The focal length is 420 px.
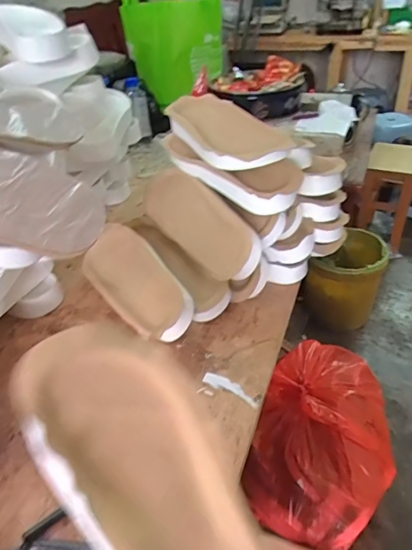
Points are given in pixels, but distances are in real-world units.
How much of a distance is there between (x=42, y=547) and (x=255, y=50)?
9.228 ft

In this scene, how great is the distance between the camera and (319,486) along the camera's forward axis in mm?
903

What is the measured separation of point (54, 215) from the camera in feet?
1.346

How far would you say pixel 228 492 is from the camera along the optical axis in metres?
0.282

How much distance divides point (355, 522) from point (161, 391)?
83.3 cm

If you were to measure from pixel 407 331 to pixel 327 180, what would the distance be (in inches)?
43.96

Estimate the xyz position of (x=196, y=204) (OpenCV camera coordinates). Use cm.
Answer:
(-1.3, -9.7, 58.7)

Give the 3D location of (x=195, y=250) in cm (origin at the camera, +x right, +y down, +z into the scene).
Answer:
(-1.4, -3.4, 57.7)

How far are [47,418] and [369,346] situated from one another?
1410 mm

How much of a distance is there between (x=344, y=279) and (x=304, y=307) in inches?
6.46

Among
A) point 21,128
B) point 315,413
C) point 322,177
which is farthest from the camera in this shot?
point 315,413

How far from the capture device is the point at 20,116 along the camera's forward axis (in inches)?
18.64

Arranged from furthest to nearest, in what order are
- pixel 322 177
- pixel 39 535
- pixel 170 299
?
pixel 322 177
pixel 170 299
pixel 39 535

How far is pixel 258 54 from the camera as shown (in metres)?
2.612

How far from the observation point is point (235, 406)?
47.1 centimetres

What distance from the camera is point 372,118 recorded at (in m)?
2.448

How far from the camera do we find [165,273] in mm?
559

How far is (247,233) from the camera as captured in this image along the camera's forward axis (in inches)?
21.31

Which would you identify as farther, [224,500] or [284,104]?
[284,104]

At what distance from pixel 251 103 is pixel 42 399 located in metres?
1.026

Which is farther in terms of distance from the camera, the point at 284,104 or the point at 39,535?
the point at 284,104

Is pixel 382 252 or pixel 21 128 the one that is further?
pixel 382 252

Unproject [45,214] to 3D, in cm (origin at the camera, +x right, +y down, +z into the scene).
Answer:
(-15.4, -5.8, 40.7)
